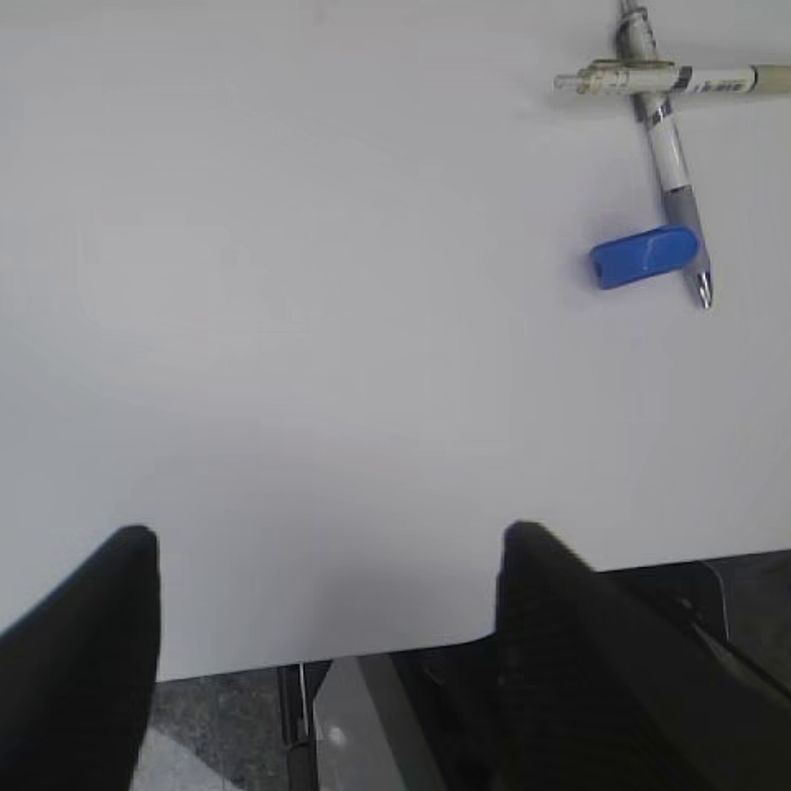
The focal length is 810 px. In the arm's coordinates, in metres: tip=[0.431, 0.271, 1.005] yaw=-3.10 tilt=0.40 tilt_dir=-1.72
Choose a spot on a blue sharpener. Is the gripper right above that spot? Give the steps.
Blue sharpener: pixel (659, 251)
Where the gripper would land: (276, 451)
Error right in the image: about 0.156 m
Error up in the image: about 0.087 m
Image right, in the arm's axes = (cos(yaw), sin(yaw)) = (cos(-3.10), sin(-3.10)) = (-0.999, -0.042)
Image up, in the arm's axes = (-sin(yaw), cos(yaw)) = (0.042, -0.999)
Move = error right * image right + error up * image up = 0.156 * (-0.999, -0.042) + 0.087 * (0.042, -0.999) = (-0.152, -0.093) m
Target = tip + move = (0.431, 0.271) + (-0.152, -0.093) = (0.279, 0.178) m
Length of the move = sqrt((-0.152)^2 + (-0.093)^2) = 0.178 m
Lined up (within 0.02 m)? 0.178 >= 0.02, so no
